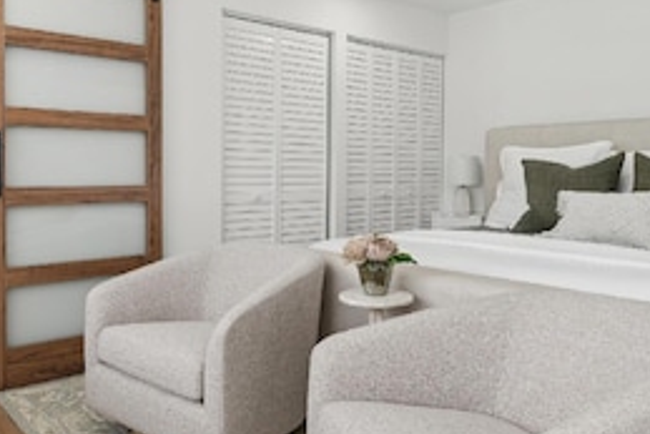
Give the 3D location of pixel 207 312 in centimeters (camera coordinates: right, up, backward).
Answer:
(-57, -43, -275)

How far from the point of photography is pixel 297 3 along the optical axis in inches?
168

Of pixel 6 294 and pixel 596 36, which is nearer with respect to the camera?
pixel 6 294

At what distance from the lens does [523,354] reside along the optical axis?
1758 millimetres

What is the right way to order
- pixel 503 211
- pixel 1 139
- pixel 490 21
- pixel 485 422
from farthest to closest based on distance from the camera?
1. pixel 490 21
2. pixel 503 211
3. pixel 1 139
4. pixel 485 422

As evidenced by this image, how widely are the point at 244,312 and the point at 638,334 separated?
1.19 metres

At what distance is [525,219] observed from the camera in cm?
373

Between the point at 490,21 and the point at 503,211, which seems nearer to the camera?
the point at 503,211

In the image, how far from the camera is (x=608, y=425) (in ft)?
3.63

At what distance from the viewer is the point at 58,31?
10.1 feet

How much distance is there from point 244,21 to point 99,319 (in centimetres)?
241

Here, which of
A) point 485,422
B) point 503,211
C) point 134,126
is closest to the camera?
point 485,422

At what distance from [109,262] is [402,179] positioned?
2743mm

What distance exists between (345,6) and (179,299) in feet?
9.47

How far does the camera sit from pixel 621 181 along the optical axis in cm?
391

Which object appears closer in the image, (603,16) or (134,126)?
(134,126)

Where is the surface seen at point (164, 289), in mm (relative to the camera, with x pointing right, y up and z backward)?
(-747, -321, -2677)

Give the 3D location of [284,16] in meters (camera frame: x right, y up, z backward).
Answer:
(-0.31, 1.45, -4.19)

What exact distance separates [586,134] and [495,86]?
0.99 metres

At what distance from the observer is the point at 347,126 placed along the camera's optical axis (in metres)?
4.77

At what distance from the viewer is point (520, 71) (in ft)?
16.2

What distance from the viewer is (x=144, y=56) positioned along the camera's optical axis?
341 cm

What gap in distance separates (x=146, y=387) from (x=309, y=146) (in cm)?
263
